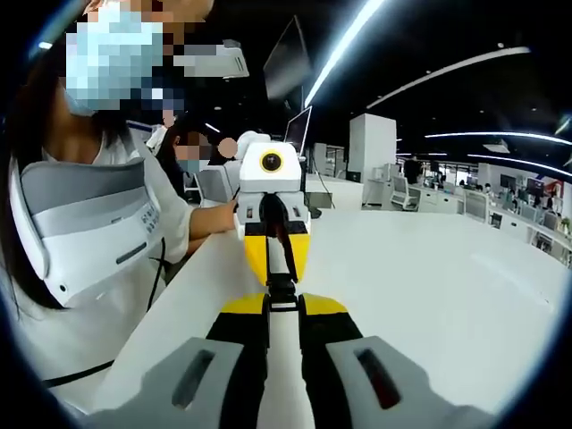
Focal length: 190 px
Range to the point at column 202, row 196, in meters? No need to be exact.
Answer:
1.61
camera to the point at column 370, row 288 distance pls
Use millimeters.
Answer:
215
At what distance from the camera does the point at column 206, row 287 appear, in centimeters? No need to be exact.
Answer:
21
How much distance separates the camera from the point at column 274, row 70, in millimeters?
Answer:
893
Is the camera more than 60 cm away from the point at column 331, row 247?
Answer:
No
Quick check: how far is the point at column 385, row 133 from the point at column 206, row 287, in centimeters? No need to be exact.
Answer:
571
